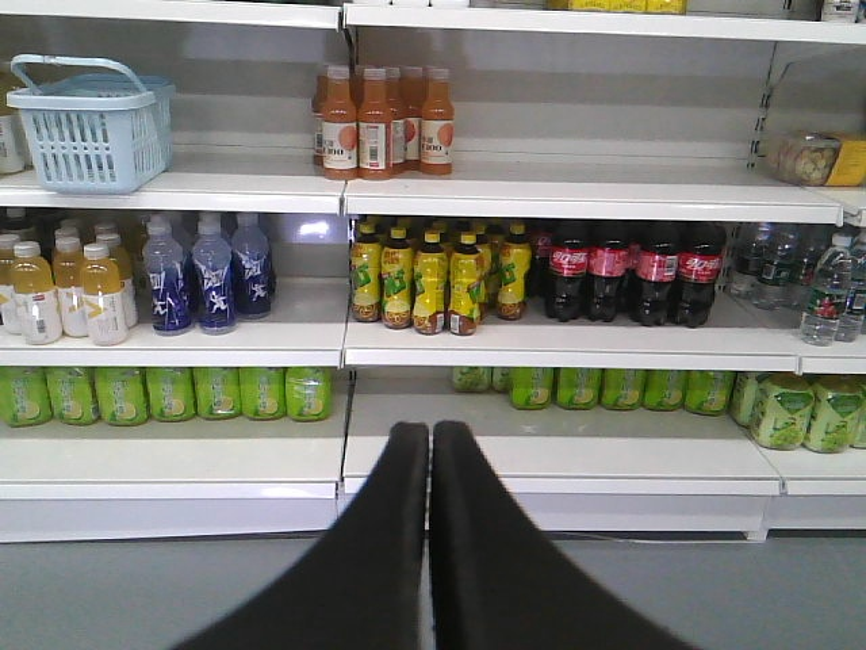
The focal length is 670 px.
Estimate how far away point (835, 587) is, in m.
1.335
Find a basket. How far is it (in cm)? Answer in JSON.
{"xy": [98, 129], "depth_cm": 104.6}
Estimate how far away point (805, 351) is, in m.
1.342
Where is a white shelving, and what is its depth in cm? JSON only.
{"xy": [302, 332], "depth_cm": 134.1}
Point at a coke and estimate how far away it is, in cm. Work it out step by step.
Pixel: (570, 251)
Opposite edges: (548, 268), (585, 274)
Apparent span = sqrt((585 - 548)^2 + (274 - 268)^2) = 37 px
True span ≈ 7.7 cm
Depth = focal length * true span / apparent span = 670 * 7.7 / 37 = 139.4 cm
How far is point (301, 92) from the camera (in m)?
1.421
